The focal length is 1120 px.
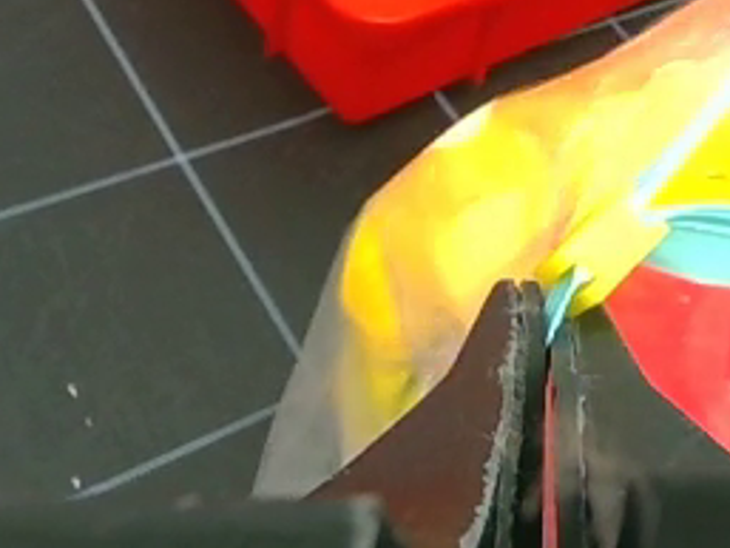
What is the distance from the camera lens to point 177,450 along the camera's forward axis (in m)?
0.371

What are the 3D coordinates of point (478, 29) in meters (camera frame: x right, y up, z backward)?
(0.045, 0.097, -0.438)

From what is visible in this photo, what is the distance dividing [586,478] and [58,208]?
1.159 feet

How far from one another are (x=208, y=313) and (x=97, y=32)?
13.8 centimetres

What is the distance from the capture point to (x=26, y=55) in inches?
17.81

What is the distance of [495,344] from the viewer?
0.411 feet

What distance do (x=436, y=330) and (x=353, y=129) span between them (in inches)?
11.53

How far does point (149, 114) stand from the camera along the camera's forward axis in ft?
1.458

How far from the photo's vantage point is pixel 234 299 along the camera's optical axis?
1.325 feet

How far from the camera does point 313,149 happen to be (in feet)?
1.461

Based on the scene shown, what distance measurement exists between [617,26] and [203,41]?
189mm

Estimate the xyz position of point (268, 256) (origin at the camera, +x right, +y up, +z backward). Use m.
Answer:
(-0.033, 0.007, -0.416)

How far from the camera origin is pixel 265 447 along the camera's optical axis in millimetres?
372

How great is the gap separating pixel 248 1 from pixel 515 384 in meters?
0.378

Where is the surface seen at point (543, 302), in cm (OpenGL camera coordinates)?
(2.1, -0.3, -13.2)

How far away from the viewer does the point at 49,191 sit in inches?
16.49

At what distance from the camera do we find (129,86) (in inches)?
17.73
